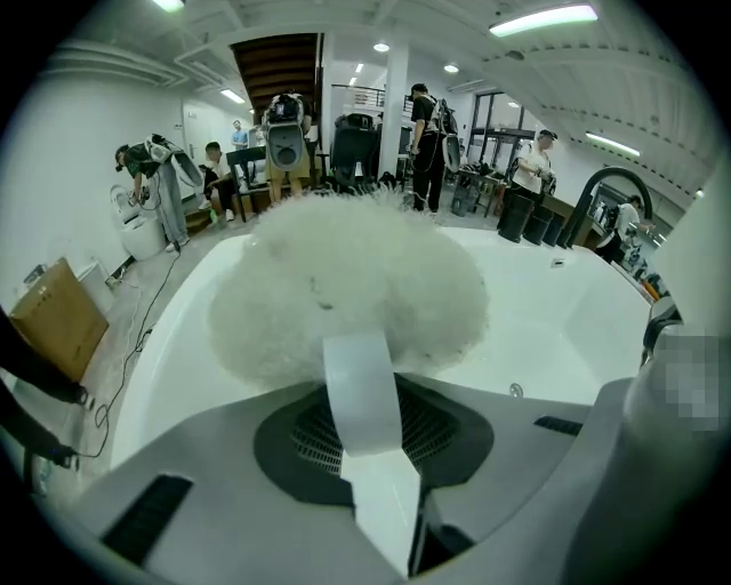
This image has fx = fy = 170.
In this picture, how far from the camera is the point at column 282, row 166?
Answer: 1.296m
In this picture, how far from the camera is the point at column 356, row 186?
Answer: 1.764m
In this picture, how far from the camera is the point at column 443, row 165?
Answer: 1.770m
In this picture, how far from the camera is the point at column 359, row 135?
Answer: 1.368m
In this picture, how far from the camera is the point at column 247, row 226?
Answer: 1.687m
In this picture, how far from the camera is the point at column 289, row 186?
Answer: 1.593m
